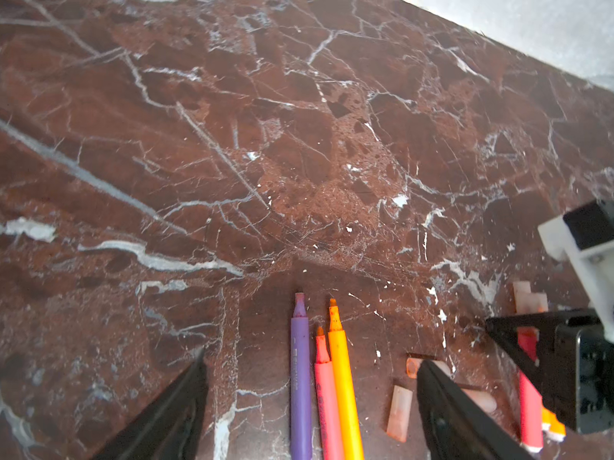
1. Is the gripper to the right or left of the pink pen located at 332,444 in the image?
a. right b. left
b. left
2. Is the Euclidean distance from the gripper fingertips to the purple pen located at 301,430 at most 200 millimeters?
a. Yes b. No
a. Yes
